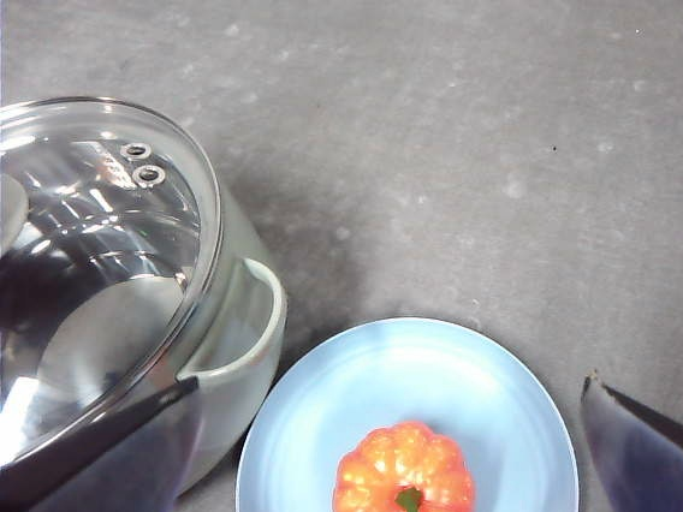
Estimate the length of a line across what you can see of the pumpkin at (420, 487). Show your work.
Physical span ≈ 7.4 cm
Endpoints: (334, 489), (474, 487)
Apparent span = √((474 - 334)² + (489 - 487)²) = 140 px
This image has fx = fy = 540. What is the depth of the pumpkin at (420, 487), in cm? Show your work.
Depth = focal length · physical span / apparent span = 540 · 7.4 / 140 = 28.5 cm
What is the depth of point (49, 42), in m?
0.61
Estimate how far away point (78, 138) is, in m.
0.34
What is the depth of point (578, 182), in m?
0.44
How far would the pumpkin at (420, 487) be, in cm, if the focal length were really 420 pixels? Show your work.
Depth = focal length · physical span / apparent span = 420 · 7.4 / 140 = 22.2 cm
